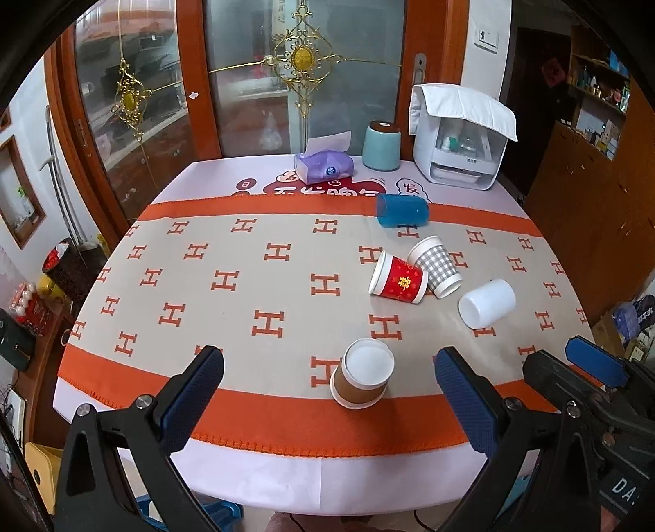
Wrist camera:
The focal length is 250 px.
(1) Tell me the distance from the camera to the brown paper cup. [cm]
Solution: 23.3 centimeters.
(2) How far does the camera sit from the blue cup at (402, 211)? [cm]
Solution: 47.6 centimeters.
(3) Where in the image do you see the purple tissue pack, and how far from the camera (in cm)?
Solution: (324, 166), 59.4 centimeters
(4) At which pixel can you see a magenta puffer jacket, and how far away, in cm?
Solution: I'd need a view that shows the magenta puffer jacket, and this one doesn't.
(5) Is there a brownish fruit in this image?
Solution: No.
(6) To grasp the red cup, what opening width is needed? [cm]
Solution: 5.9 centimeters.
